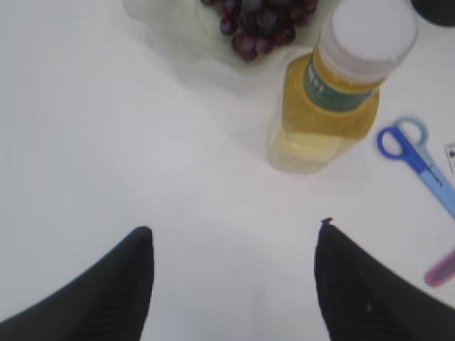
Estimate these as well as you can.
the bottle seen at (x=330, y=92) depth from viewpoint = 18.0 centimeters
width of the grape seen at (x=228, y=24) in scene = 1.8 centimeters
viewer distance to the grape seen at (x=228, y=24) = 35.1 centimeters
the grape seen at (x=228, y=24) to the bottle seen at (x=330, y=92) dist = 20.5 centimeters
